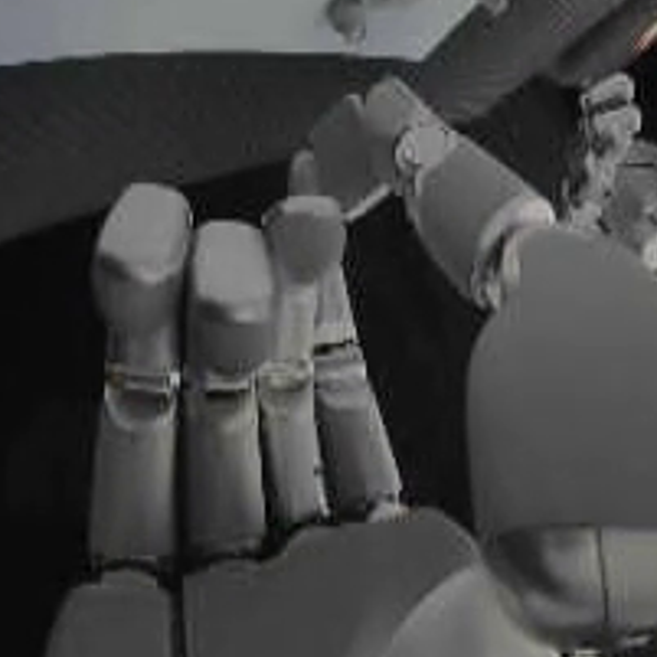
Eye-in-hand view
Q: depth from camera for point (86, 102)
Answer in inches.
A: 7.3 inches
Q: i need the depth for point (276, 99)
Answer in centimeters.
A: 29.7 centimeters
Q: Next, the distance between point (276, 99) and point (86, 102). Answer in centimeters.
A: 14.5 centimeters
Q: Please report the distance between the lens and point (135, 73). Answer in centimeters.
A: 18.8 centimeters
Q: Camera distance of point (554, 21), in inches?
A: 18.1 inches
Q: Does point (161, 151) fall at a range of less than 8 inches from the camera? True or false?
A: false
